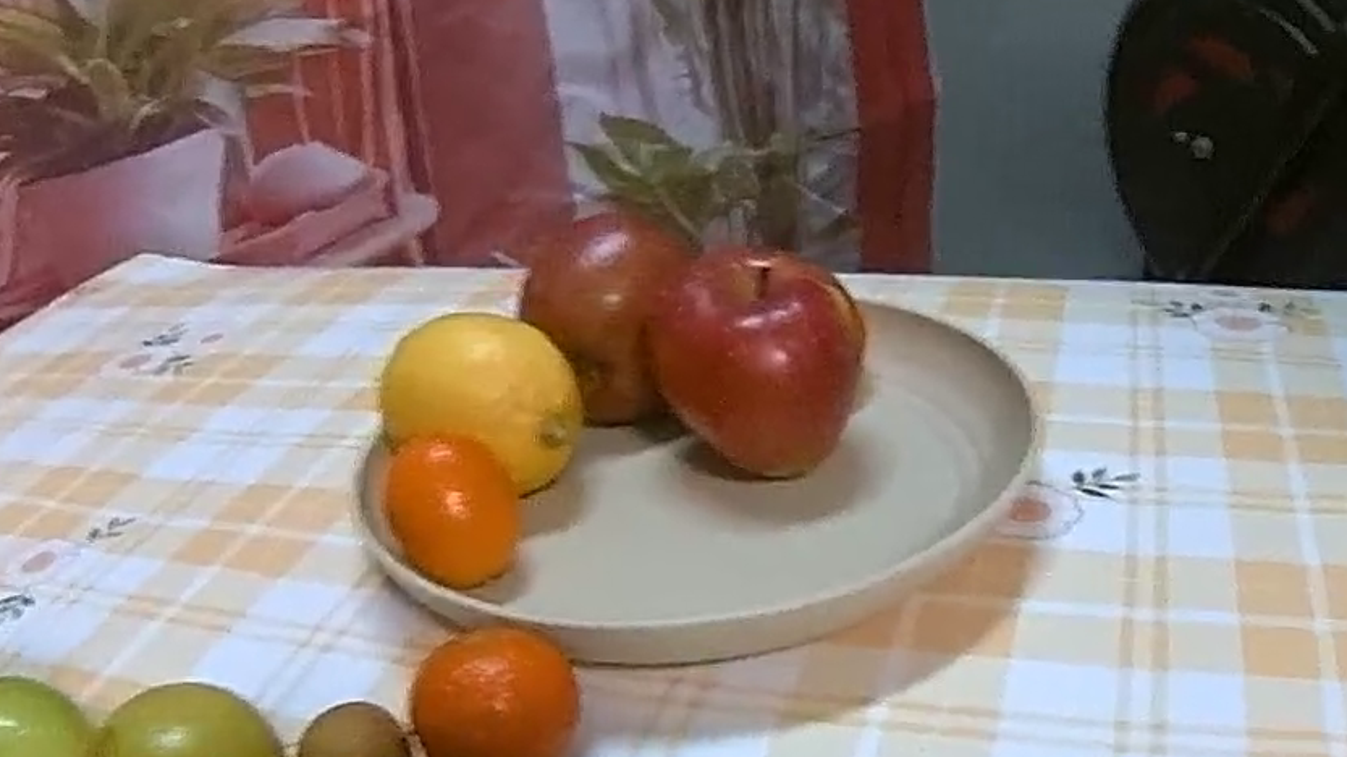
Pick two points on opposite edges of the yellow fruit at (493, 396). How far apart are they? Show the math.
Real size: about 6.0 cm
Edges: (390, 357), (578, 429)
Size in pixels = sqrt((578 - 390)^2 + (429 - 357)^2) = 201 px
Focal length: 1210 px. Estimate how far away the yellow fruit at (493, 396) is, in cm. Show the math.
Distance from the camera = focal length * real size / size in pixels = 1210 * 6.0 / 201 = 36.1 cm
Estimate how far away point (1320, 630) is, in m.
0.266
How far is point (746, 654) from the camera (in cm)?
28.0
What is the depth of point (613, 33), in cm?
87.0
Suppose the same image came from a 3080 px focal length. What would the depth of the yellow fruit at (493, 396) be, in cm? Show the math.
Distance from the camera = focal length * real size / size in pixels = 3080 * 6.0 / 201 = 91.9 cm
